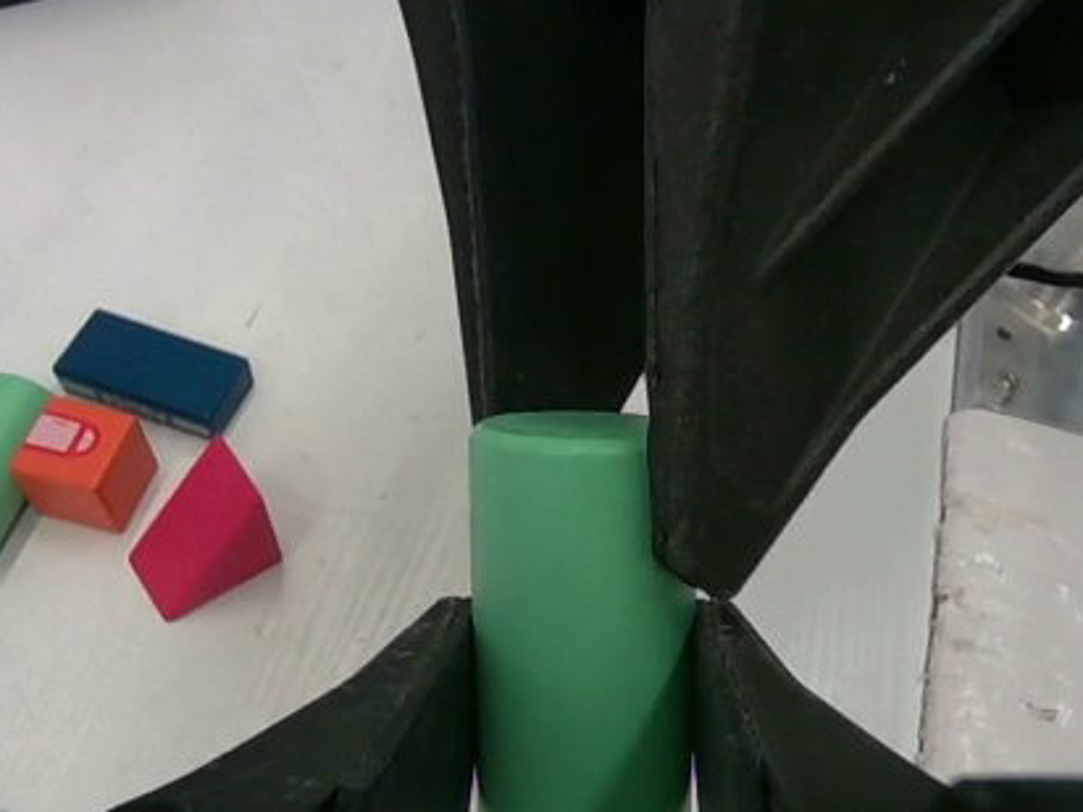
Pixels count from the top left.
Q: Which way, left or right, is the wrong direction to pan the camera to centre the red block at (208,540)?
A: Right.
Q: After mirroring the image left-to-right, is the red block at (208,540) on the left or right side?
A: Right.
Q: Is the dark blue rectangular block at (145,369) less or more of a hazard to an arm working on the right side of the view than to one on the left?
A: Less.
Q: Splitting the photo down the middle, which half would be wrong to throw away if the orange-red cube at (85,466) is needed, left or right?
A: Left.
